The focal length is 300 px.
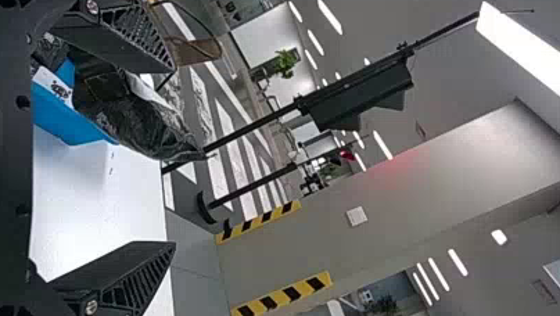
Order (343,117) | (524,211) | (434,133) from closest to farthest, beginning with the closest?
1. (343,117)
2. (524,211)
3. (434,133)

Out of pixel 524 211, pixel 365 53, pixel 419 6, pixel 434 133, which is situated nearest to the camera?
pixel 524 211

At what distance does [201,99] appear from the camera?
4.18 meters

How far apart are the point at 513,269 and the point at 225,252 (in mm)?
3569

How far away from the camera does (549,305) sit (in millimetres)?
3264

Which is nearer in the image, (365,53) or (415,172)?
(415,172)

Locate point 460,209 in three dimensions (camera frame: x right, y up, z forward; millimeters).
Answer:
(1260, -363, 2065)

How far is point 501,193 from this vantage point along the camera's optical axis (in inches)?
79.73

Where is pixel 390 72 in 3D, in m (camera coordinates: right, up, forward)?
(0.736, 0.569, 1.984)

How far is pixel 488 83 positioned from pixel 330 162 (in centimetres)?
568.8

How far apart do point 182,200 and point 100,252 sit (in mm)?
2029

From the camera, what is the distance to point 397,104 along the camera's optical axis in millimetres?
2147

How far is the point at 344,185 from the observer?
2462 millimetres

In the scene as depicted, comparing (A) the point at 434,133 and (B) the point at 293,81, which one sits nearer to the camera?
(A) the point at 434,133

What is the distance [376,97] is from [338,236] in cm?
104.7

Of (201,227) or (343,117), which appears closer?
(343,117)

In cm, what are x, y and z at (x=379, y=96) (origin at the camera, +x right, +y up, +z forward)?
(66.3, 41.2, 199.3)

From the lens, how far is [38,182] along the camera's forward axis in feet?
1.24

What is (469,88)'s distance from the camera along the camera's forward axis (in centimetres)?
294.1

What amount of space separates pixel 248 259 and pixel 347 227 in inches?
32.23

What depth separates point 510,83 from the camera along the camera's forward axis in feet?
7.75

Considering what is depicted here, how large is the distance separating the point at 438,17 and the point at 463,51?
50.3cm

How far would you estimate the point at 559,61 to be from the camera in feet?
5.75
